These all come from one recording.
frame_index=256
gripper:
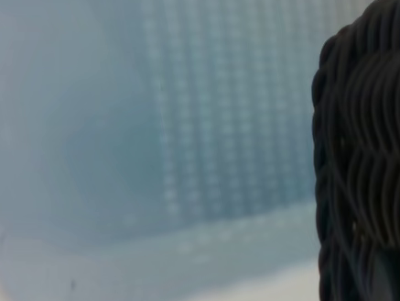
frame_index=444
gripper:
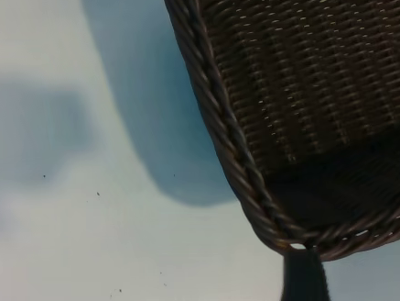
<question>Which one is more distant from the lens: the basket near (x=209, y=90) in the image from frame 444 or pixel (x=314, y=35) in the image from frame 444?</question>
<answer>Pixel (x=314, y=35) in the image from frame 444.</answer>
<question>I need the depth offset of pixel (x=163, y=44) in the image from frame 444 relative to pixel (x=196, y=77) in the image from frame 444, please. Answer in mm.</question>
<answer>109mm.</answer>
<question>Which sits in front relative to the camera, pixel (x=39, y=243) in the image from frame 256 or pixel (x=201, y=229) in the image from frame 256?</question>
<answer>Pixel (x=39, y=243) in the image from frame 256.</answer>
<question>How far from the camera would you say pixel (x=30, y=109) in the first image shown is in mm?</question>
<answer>222mm.</answer>
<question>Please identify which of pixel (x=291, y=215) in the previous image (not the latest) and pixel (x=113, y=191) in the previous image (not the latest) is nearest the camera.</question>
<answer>Pixel (x=113, y=191) in the previous image (not the latest).</answer>
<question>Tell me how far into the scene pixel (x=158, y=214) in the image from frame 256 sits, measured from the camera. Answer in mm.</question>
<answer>251mm.</answer>
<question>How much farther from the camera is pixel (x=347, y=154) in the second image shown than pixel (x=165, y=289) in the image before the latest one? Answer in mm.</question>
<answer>117mm.</answer>
